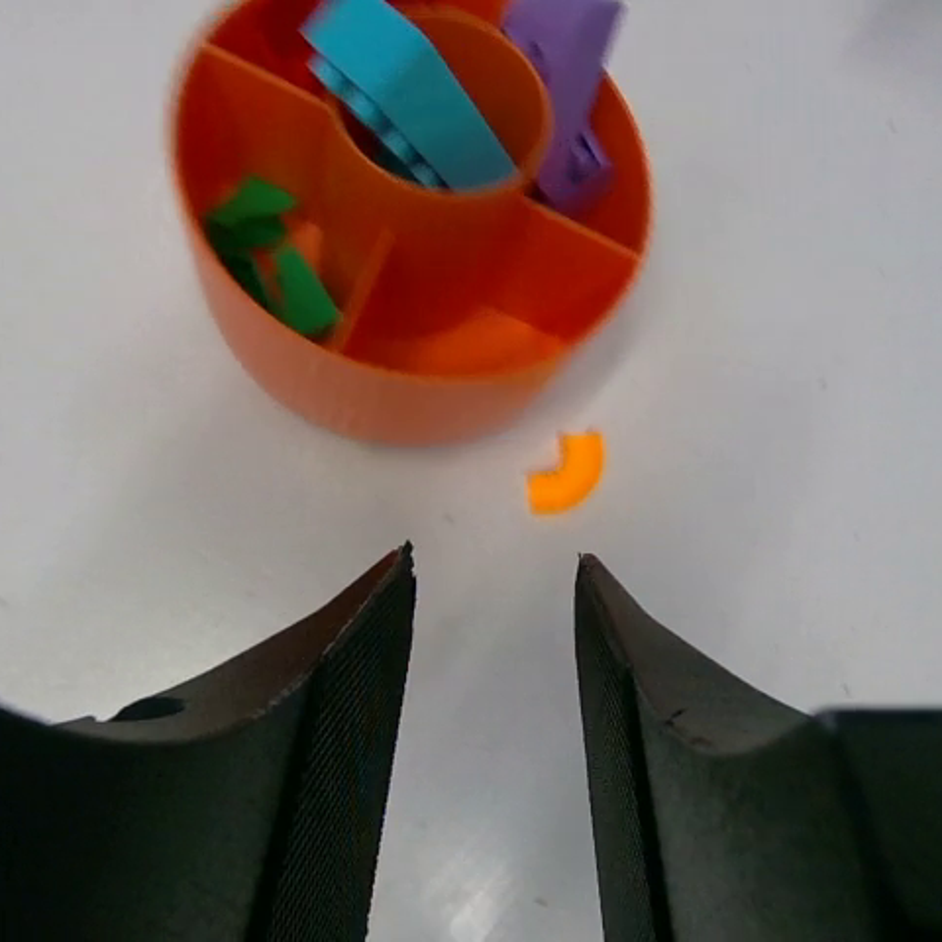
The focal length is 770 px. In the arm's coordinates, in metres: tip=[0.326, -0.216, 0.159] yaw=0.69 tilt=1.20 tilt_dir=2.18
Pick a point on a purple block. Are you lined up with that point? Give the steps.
Purple block: at (566, 38)
Going straight down, the gripper lands at: (433, 640)
Gap right in the picture ≈ 0.024 m
Gap up in the picture ≈ 0.170 m
Picture right, in the arm's axes = (cos(yaw), sin(yaw)) = (cos(0.69), sin(0.69)) = (0.771, 0.637)
Picture up, in the arm's axes = (-sin(yaw), cos(yaw)) = (-0.637, 0.771)
Move = gap right × picture right + gap up × picture up = 0.024 × (0.771, 0.637) + 0.170 × (-0.637, 0.771) = (-0.090, 0.146) m
Goal = tip + move = (0.326, -0.216) + (-0.090, 0.146) = (0.236, -0.070) m
Distance to move = √((-0.090)² + 0.146²) = 0.172 m
Lined up (within 0.02 m)? 0.172 ≥ 0.02, so no
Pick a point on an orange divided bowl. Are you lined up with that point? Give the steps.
Orange divided bowl: at (466, 293)
Going straight down, the gripper lands at: (433, 640)
Gap right in the picture ≈ 0.001 m
Gap up in the picture ≈ 0.114 m
Picture right, in the arm's axes = (cos(yaw), sin(yaw)) = (cos(0.69), sin(0.69)) = (0.771, 0.637)
Picture up, in the arm's axes = (-sin(yaw), cos(yaw)) = (-0.637, 0.771)
Move = gap right × picture right + gap up × picture up = 0.001 × (0.771, 0.637) + 0.114 × (-0.637, 0.771) = (-0.072, 0.089) m
Goal = tip + move = (0.326, -0.216) + (-0.072, 0.089) = (0.254, -0.127) m
Distance to move = √((-0.072)² + 0.089²) = 0.114 m
Lined up (within 0.02 m)? 0.114 ≥ 0.02, so no
